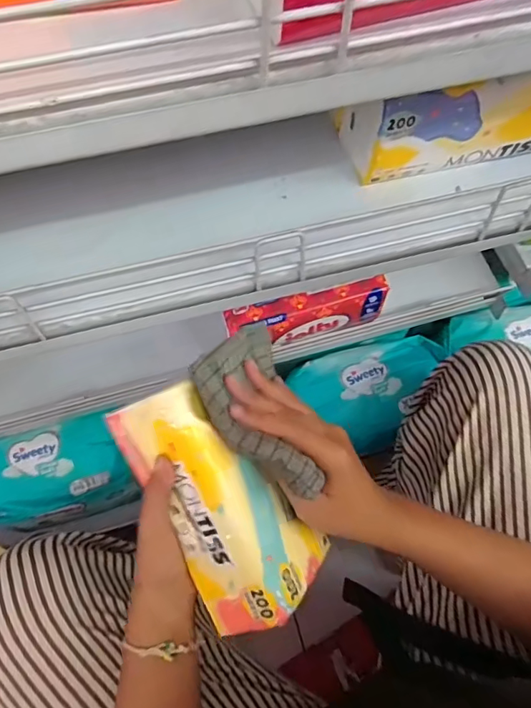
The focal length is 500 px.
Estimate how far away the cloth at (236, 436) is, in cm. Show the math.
Opposite edges: (244, 326), (312, 498)
Real span ≈ 14.2 cm
Span in the image = √((312 − 244)² + (498 − 326)²) = 185 px
Distance from the camera = focal length × real span / span in the image = 500 × 14.2 / 185 = 38.4 cm
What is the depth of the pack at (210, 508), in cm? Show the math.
Opposite edges: (166, 388), (290, 618)
Real span ≈ 19.4 cm
Span in the image = √((290 − 166)² + (618 − 388)²) = 261 px
Distance from the camera = focal length × real span / span in the image = 500 × 19.4 / 261 = 37.2 cm
